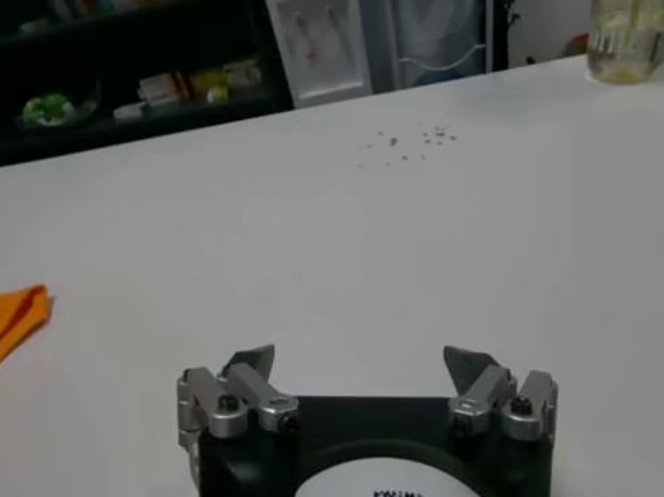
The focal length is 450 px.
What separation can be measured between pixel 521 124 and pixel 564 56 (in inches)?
65.37

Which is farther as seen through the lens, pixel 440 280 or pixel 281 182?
pixel 281 182

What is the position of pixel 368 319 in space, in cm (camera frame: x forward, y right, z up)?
(33.3, 2.7, -5.3)

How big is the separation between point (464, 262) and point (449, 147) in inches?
7.39

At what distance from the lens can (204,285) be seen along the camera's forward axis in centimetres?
40.5

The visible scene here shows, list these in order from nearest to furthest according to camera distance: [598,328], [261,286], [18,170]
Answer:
[598,328] < [261,286] < [18,170]

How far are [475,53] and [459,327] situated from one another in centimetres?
156.5

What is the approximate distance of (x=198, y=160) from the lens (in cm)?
61.2

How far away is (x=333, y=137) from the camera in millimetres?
578

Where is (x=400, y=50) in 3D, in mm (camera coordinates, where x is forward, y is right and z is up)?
(1862, 287, 824)

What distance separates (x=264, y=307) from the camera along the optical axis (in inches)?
14.41

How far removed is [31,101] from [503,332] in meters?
2.165

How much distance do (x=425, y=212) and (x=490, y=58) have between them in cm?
140.4

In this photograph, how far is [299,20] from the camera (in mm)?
1485

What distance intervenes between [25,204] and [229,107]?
1218mm

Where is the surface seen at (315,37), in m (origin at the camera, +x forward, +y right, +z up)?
(1.523, -0.055, 0.717)

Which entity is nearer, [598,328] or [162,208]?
[598,328]

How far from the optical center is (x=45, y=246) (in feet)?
1.721

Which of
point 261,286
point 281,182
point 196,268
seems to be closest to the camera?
point 261,286

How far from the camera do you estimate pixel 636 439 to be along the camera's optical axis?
9.02 inches

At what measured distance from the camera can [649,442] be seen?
227 mm

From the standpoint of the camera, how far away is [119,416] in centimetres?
31.5

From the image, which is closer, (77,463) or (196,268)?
(77,463)
